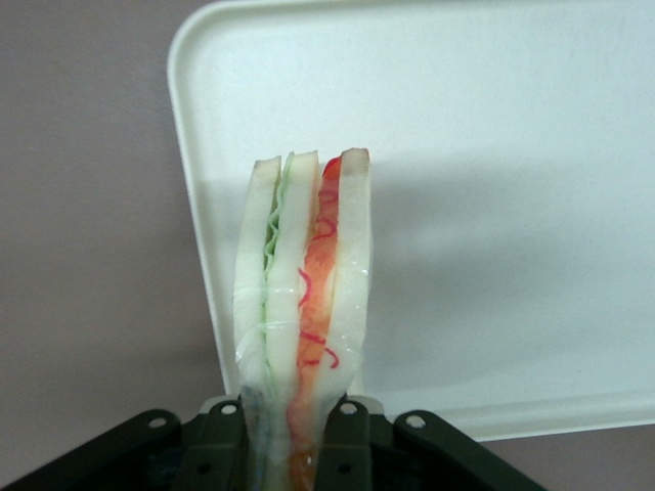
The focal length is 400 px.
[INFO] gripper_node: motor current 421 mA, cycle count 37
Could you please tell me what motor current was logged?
421 mA

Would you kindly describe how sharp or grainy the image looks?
The image looks slightly soft and grainy, though the main shapes are still clear.

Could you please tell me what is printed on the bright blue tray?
The tray is actually white, with no visible print.

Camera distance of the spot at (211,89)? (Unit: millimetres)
Around 206mm.

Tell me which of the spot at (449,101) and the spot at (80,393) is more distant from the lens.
The spot at (80,393).

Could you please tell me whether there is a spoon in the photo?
No, there is no spoon in view.

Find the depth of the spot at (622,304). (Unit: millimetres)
Around 252mm.

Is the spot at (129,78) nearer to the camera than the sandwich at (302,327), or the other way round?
The sandwich at (302,327).

